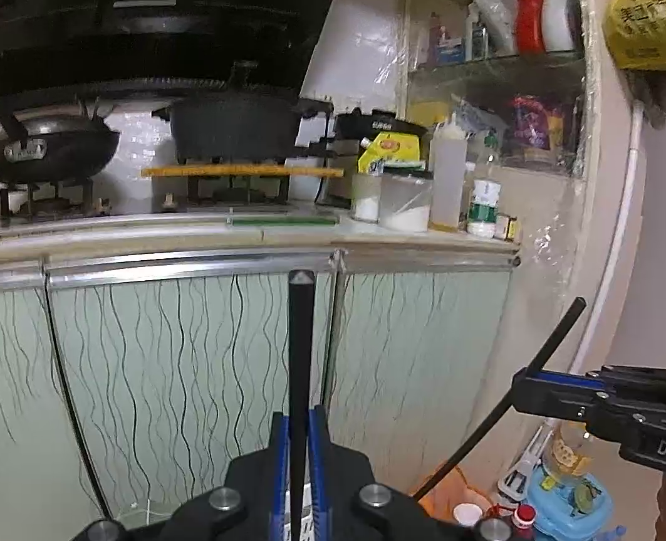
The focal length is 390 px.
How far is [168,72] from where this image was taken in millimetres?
865

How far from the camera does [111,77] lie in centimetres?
81.1

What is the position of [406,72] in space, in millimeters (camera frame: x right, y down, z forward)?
(256, -672, 1165)

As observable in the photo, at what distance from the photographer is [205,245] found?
52.8 cm

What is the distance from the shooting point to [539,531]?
649mm

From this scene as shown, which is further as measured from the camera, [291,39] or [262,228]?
[291,39]

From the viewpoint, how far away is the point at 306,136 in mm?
1123

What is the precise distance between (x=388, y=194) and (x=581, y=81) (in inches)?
20.09

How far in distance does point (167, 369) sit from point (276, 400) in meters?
0.20

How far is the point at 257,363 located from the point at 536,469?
0.76 m

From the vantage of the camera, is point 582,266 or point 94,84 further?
point 94,84

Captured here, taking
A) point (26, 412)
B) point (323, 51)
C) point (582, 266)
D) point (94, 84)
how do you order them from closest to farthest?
1. point (26, 412)
2. point (582, 266)
3. point (94, 84)
4. point (323, 51)

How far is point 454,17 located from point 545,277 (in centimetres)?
82.1

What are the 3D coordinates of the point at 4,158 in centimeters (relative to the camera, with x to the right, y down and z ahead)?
(-58.2, -23.9, 49.4)

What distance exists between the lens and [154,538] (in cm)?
5.6

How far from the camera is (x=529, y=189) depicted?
2.481ft

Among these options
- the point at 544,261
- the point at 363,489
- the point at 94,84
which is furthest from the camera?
the point at 94,84

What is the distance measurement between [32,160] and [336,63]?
0.91m

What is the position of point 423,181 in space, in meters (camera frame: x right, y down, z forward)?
(0.174, -0.173, 0.715)

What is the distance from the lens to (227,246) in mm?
541

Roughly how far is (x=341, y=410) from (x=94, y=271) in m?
0.49

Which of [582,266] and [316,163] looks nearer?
[582,266]

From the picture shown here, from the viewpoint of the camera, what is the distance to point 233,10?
0.77 meters
